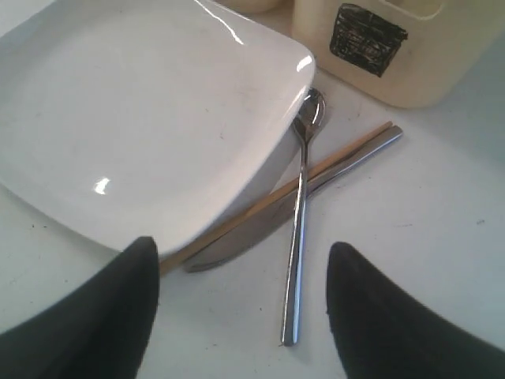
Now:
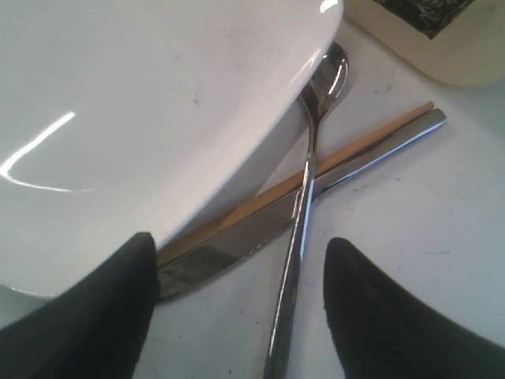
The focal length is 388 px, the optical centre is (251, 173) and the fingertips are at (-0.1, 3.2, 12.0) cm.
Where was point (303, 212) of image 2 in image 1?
[301, 204]
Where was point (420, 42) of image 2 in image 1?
[374, 80]
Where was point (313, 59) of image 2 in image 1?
[297, 101]
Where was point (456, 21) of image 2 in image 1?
[392, 64]
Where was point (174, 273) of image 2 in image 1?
[217, 248]
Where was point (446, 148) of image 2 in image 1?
[404, 153]
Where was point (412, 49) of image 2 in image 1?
[370, 86]
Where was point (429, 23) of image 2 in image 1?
[376, 67]
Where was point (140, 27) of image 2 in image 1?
[179, 92]
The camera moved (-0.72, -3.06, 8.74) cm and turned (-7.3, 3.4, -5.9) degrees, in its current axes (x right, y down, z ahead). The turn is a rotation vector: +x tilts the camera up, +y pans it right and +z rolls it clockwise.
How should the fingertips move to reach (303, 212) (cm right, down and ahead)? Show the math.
Match in image 1: (301, 204)
Lens distortion: small
With the camera's turn undone = (301, 204) rotated by (7.3, -3.4, 5.9) degrees = (277, 158)
Parallax in y = 158 − 212 = -54 px
Pixels from centre = 158 − 173 = -15 px
Depth = (focal length × move down − pixels from centre × move ahead) / parallax = (388 × (-3.06) − (-15) × 8.74) / (-54) = (-1187.28 − (-131.1)) / (-54) = -1056.18 / (-54) = 19.6 cm
Right of the camera = (x − centre x) × depth / focal length = (303 − 251) × 19.6 / 388 = 2.6 cm
Down from the camera = (y − centre y) × depth / focal length = (212 − 173) × 19.6 / 388 = 2.0 cm
From the fingertips = (right, down, depth) − fingertips = (2.6, 2.0, 19.6) − (-0.1, 3.2, 12.0) = (2.7, -1.2, 7.6) cm
Between the fingers? no
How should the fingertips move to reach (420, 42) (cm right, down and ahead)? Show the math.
Match in image 1: (374, 80)
Lens distortion: small
With the camera's turn undone = (374, 80) rotated by (7.3, -3.4, 5.9) degrees = (365, 41)
Parallax in x = 365 − 420 = -55 px
Pixels from centre = 365 − 251 = 114 px
Depth = (focal length × move right − pixels from centre × move ahead) / parallax = (388 × (-0.72) − 114 × 8.74) / (-55) = (-279.36 − 996.36) / (-55) = -1275.72 / (-55) = 23.2 cm
Right of the camera ≈ 10.0 cm
Down from the camera ≈ -7.8 cm
From the fingertips = (right, down, depth) − fingertips = (10.0, -7.8, 23.2) − (-0.1, 3.2, 12.0) = (10.1, -11.0, 11.2) cm
Between the fingers? no
